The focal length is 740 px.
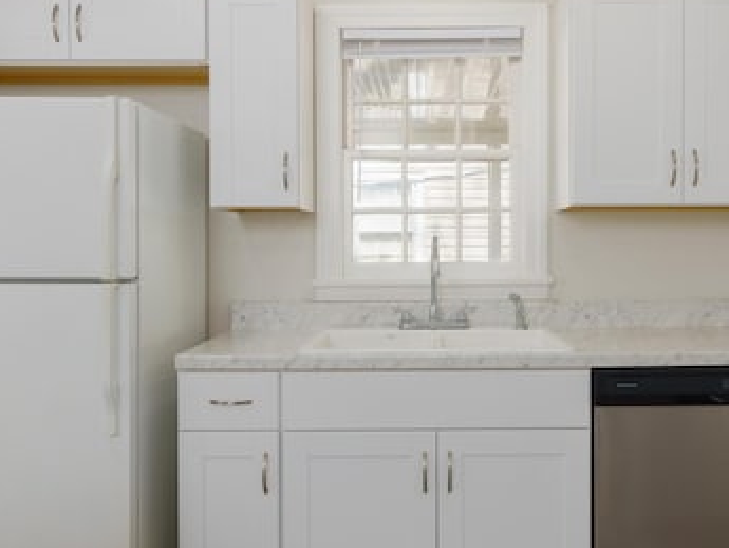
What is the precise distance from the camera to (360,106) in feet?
9.84

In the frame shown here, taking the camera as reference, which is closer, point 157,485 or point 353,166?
point 157,485

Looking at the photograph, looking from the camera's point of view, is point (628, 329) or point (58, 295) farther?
point (628, 329)

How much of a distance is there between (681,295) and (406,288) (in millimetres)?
1113

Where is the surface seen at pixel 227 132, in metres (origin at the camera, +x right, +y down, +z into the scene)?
(-0.48, -0.50, 2.66)

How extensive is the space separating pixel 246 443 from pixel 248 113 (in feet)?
3.75

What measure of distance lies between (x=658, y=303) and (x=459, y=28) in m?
1.35

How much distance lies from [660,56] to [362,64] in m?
1.15

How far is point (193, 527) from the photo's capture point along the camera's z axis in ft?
7.72

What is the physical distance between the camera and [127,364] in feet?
7.42

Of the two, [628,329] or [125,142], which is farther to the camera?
[628,329]

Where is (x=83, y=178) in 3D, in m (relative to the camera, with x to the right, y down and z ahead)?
(-0.81, -0.28, 2.22)

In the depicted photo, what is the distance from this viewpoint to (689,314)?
9.36 feet

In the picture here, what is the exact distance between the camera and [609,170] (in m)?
2.56

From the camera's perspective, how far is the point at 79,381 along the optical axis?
225cm

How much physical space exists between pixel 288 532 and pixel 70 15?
192cm

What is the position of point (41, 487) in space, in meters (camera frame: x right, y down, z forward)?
(-0.94, 0.63, 2.28)

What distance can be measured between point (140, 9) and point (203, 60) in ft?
0.92

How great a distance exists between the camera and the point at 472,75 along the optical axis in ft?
9.70

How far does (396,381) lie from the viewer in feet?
7.51

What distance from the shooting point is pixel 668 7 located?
2509 mm
